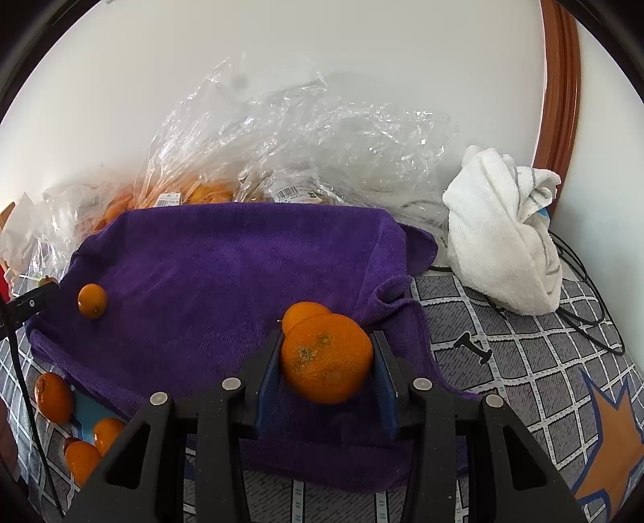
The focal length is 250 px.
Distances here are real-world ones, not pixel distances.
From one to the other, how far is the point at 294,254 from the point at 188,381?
0.462 feet

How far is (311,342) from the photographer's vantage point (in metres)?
0.096

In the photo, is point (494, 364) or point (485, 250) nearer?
point (494, 364)

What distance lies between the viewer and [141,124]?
0.278 metres

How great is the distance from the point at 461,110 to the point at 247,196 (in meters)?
0.351

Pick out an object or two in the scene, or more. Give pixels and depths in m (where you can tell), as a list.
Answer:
- large orange (325,357): 0.092 m
- crumpled white towel (503,237): 0.161 m
- small orange (92,299)
- smaller orange (302,315)

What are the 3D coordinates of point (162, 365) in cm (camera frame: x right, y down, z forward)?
(-11.4, 6.4, 13.6)

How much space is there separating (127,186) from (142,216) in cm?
14.7

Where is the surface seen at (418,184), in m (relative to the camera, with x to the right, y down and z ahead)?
(0.120, -0.118, 0.294)

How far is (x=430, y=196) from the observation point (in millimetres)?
296

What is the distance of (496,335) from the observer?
6.19 inches

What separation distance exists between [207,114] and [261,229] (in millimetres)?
197

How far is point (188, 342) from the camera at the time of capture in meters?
0.153

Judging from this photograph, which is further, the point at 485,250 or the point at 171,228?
the point at 171,228

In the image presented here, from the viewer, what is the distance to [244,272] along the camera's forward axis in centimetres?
20.6

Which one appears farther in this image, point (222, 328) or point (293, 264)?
point (293, 264)

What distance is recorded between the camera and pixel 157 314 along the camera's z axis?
168mm

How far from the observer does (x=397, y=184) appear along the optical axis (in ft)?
0.978
